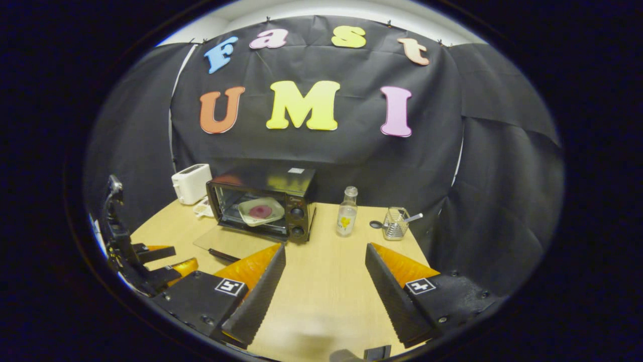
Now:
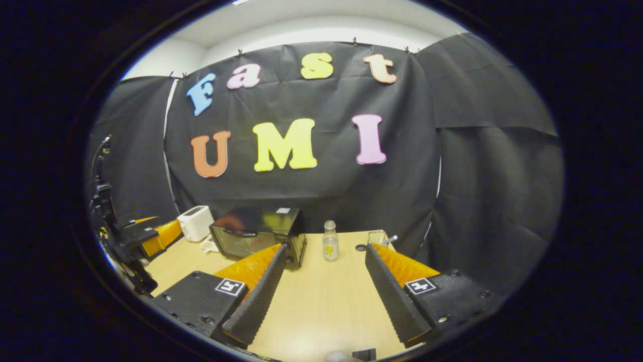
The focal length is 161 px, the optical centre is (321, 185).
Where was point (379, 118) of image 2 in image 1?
[408, 93]
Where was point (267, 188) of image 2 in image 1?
[278, 148]
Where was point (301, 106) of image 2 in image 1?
[327, 69]
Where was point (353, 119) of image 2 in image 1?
[382, 89]
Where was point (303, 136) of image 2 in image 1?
[325, 97]
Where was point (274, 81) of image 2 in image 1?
[301, 44]
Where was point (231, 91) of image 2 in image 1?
[253, 51]
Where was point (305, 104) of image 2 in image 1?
[331, 68]
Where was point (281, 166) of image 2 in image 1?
[297, 125]
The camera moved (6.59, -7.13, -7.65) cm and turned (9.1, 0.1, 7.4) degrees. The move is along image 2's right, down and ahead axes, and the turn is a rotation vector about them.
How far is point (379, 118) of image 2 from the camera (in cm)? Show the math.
In image 1: (408, 93)
Lens distortion: too large to triangulate
Estimated depth ≈ 76.6 cm
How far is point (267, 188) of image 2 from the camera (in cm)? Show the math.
In image 1: (278, 148)
Lens distortion: too large to triangulate
Estimated depth ≈ 87.7 cm
